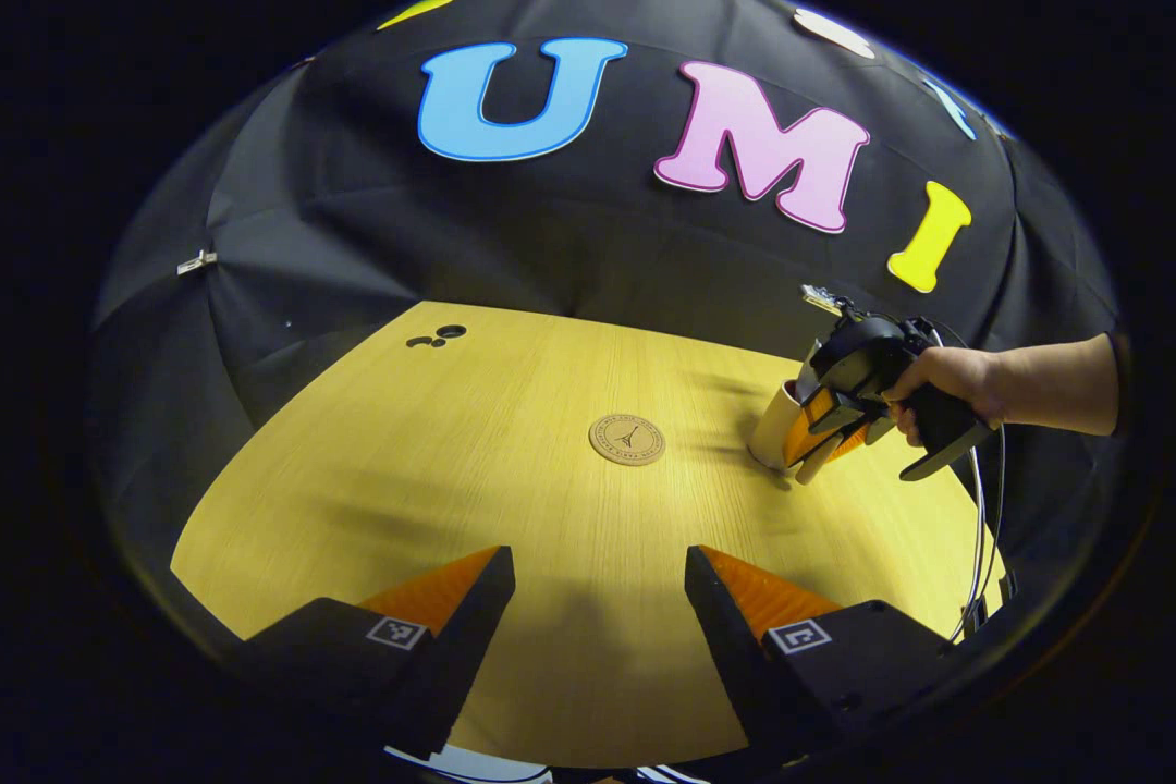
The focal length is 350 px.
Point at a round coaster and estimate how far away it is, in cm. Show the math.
Location: (627, 439)
Opposite edges: (590, 435), (664, 444)
Apparent size = sqrt((664 - 590)**2 + (444 - 435)**2) = 75 px
True size ~ 8.8 cm
Distance = focal length * true size / apparent size = 350 * 8.8 / 75 = 41.1 cm
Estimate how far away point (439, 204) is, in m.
0.441
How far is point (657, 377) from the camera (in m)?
0.520
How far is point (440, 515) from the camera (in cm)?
27.1
